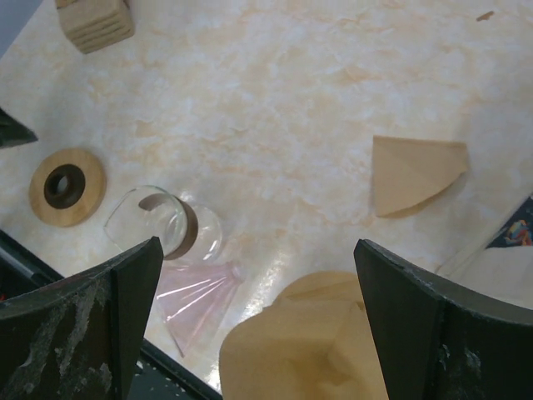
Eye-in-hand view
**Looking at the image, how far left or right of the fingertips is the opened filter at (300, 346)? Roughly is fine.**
right 26 mm

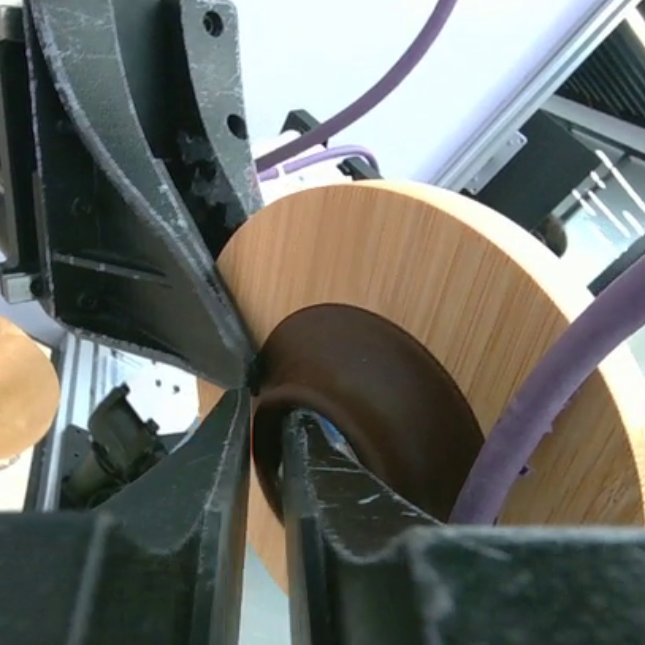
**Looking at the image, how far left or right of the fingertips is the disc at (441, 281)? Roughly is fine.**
right 32 mm

